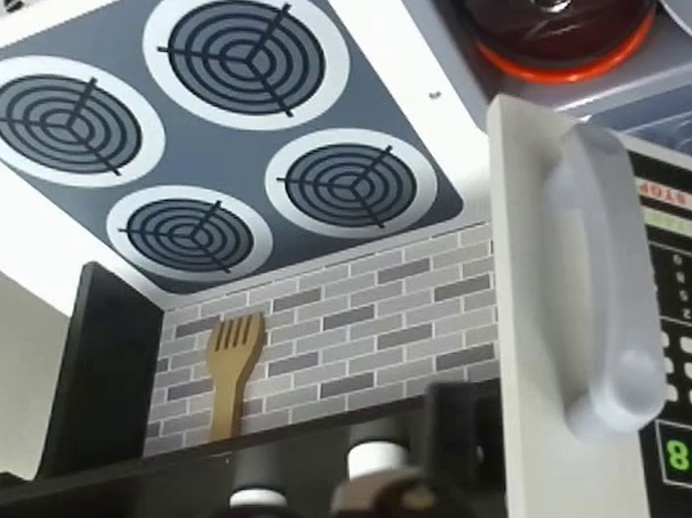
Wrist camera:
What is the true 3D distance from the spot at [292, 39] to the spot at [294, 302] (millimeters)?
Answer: 239 millimeters
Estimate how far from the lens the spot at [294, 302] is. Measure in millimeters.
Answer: 758 millimeters
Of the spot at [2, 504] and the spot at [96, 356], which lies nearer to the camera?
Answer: The spot at [2, 504]
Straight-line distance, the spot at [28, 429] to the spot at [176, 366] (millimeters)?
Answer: 354 millimeters
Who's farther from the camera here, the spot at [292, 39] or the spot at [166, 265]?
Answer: The spot at [166, 265]
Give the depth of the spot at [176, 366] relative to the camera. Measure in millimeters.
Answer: 788 millimeters
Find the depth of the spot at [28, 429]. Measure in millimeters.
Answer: 1067 millimeters
